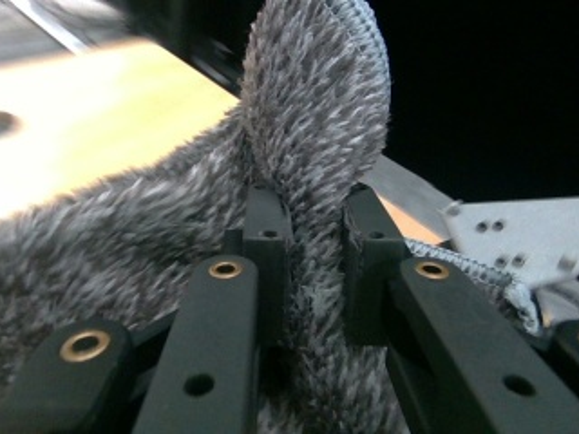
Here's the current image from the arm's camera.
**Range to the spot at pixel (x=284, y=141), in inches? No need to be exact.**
~4 inches

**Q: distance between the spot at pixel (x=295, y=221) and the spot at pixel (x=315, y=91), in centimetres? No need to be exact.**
~3 centimetres

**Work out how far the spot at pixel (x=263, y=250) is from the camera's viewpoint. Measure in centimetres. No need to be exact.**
~8 centimetres

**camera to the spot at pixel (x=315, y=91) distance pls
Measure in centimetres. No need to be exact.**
~10 centimetres

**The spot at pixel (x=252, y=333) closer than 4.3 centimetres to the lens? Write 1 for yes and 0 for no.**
0

